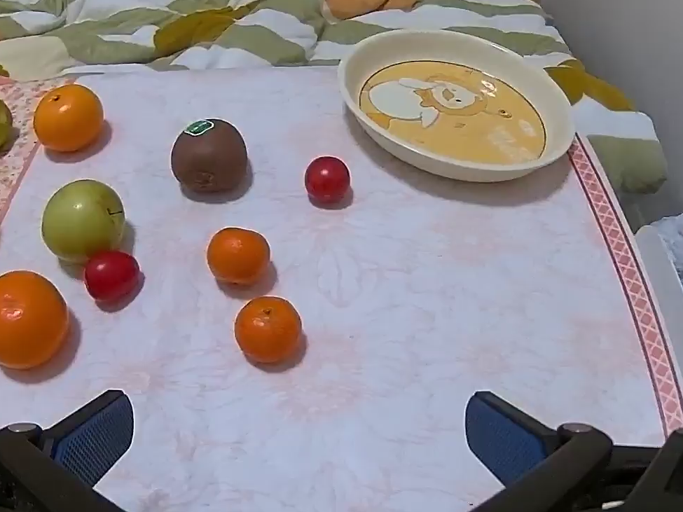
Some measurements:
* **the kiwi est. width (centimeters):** 5.2
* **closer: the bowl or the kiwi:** kiwi
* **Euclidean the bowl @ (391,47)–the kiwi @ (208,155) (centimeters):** 22.2
